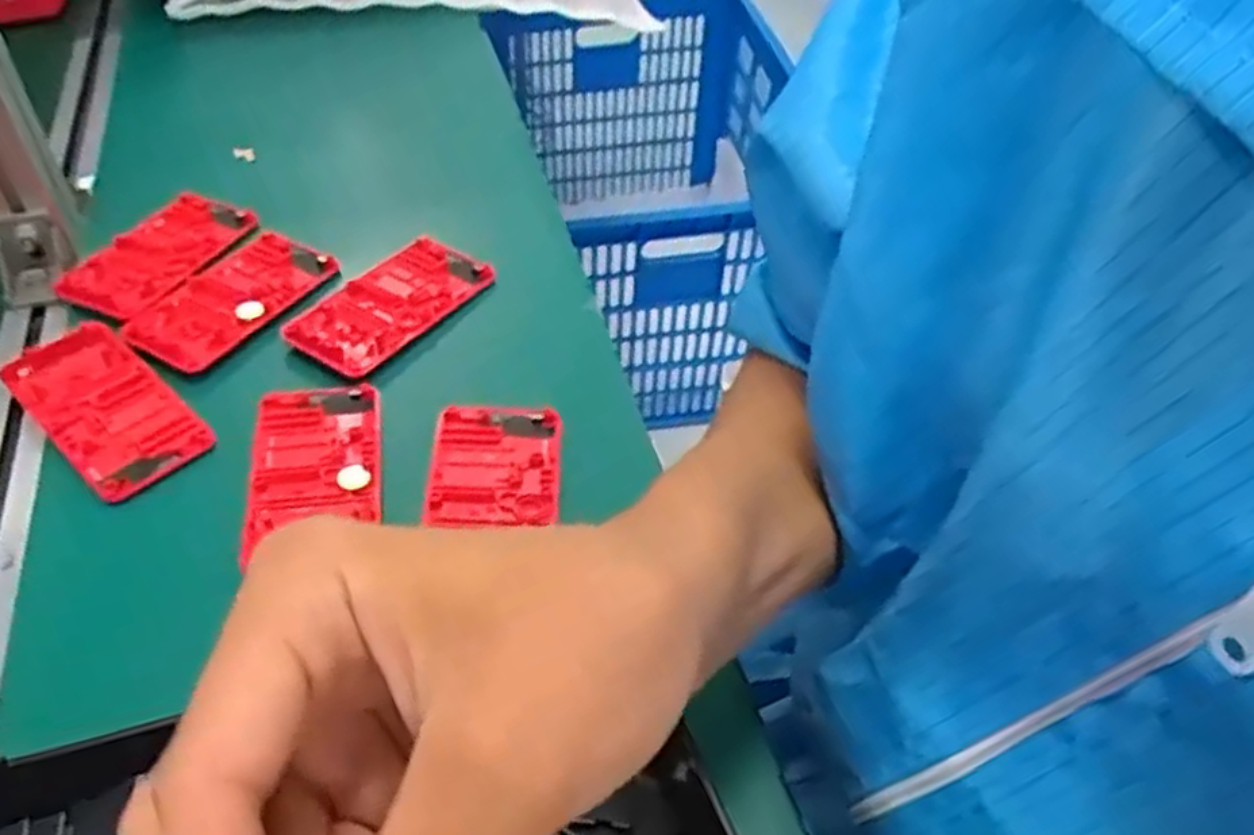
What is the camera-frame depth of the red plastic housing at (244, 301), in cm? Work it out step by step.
Opposite edges: (151, 356), (311, 247)
Real size parallel to the image plane ≈ 11.2 cm
Size in pixels = √((311 - 151)² + (356 - 247)²) = 194 px
Focal length ≈ 920 px
Depth = focal length × real size / size in pixels = 920 × 11.2 / 194 = 53.1 cm
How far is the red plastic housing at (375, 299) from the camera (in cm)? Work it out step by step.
Opposite edges: (314, 359), (464, 253)
Real size parallel to the image plane ≈ 10.5 cm
Size in pixels = √((464 - 314)² + (359 - 253)²) = 184 px
Depth = focal length × real size / size in pixels = 920 × 10.5 / 184 = 52.5 cm
